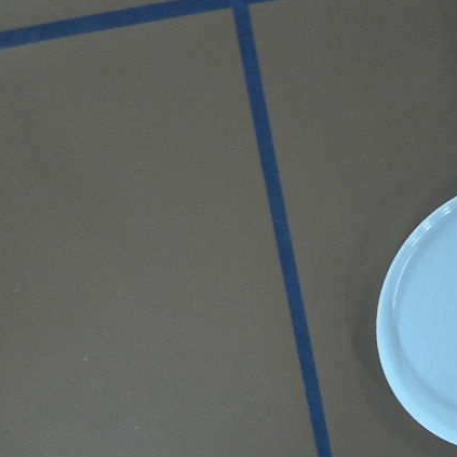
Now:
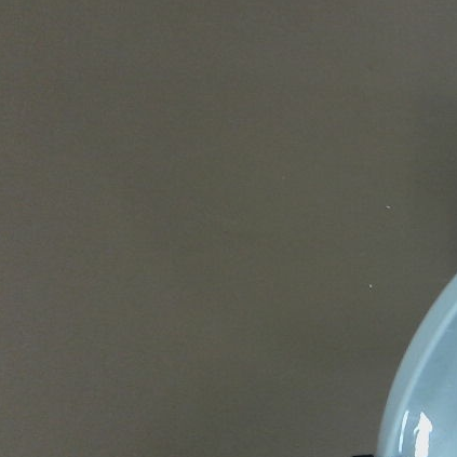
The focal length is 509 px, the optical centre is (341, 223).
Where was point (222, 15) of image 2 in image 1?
out of view
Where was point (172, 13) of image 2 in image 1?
[435, 66]
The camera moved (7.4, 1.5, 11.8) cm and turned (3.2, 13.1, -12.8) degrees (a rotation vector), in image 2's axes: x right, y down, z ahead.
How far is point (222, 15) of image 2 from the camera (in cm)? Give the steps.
In image 1: out of view, so can't triangulate
Estimated depth ≈ 21.8 cm
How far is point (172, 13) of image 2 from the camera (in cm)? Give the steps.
In image 1: (435, 66)
Lens distortion: small
Without the rotation = (435, 66) rotated by (-3.2, -13.1, 12.8) degrees = (346, 111)
Parallax in x = 346 - 172 = 174 px
Pixels from centre = 346 - 341 = 5 px
Depth = (focal length × move right - pixels from centre × move ahead) / parallax = (509 × 7.4 - 5 × 11.8) / 174 = (3766.6 - 59) / 174 = 3707.6 / 174 = 21.3 cm
